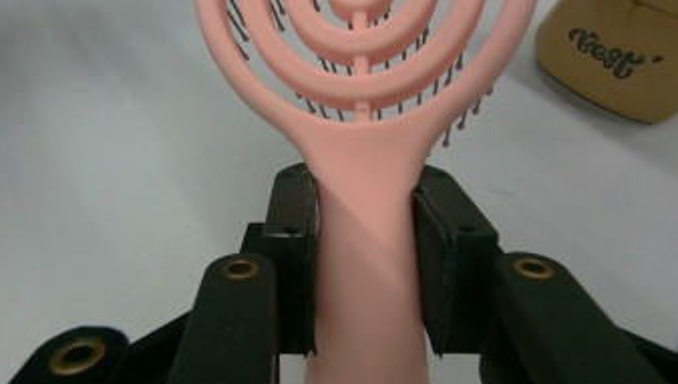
> Does the point at (626, 139) sit beyond the 4 in mark from the camera?
A: Yes
B: No
A
> How far are the point at (674, 127) and the point at (576, 254) from each other?
A: 34.9 in
B: 7.5 in
C: 16.2 in
D: 3.5 in
D
> how far away is the point at (59, 95) from the camera in this shot
A: 17.4 in
B: 10.3 in
B
> Find the depth of the point at (379, 348).
A: 3.0 in
B: 1.0 in
C: 1.7 in
D: 0.6 in
A
> Please give distance of the point at (626, 139) from the point at (379, 348).
A: 4.6 in
B: 12.6 in
C: 7.6 in
C
> How far does the point at (514, 141) lie from the point of view of this shot?
A: 8.4 in
B: 33.4 in
C: 21.1 in
D: 13.3 in
A
> how far is it the point at (455, 362) to the point at (514, 141)
A: 4.3 in
B: 2.2 in
C: 1.1 in
A
